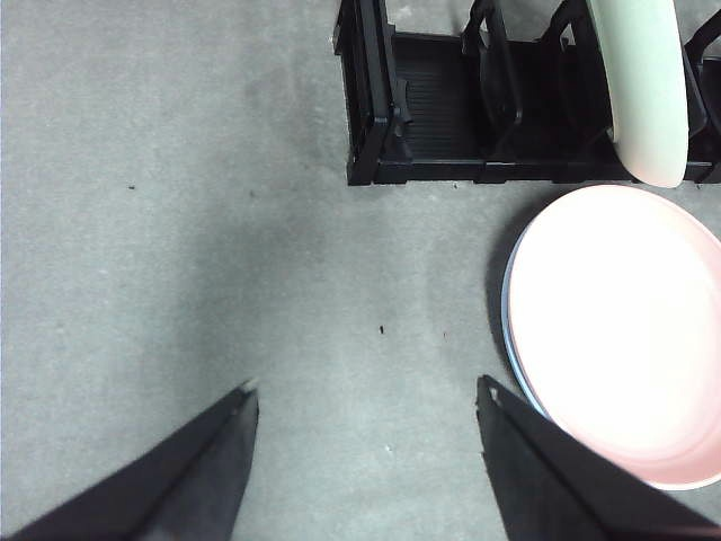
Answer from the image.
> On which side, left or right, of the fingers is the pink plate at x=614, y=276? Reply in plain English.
Measured against the claw, the pink plate lies right.
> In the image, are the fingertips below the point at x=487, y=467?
No.
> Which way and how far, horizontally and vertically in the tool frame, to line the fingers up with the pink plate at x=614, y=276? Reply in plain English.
The in-plane displacement from the gripper axis to the pink plate at x=614, y=276 amounts to 17.8 centimetres right and 6.4 centimetres down.
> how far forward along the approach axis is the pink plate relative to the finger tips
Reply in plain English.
Along where the gripper points, the separation between its tips and the pink plate is 24.4 centimetres.
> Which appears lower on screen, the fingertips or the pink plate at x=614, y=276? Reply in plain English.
The fingertips are lower in the picture.
